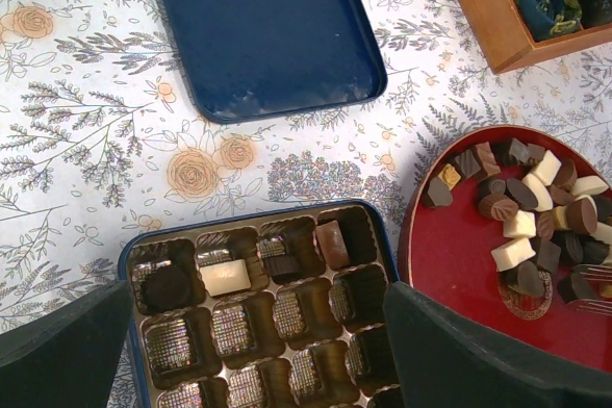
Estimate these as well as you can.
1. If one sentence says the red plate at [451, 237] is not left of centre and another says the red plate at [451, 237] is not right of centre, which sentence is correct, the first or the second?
The first
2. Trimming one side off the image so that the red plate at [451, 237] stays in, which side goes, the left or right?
Left
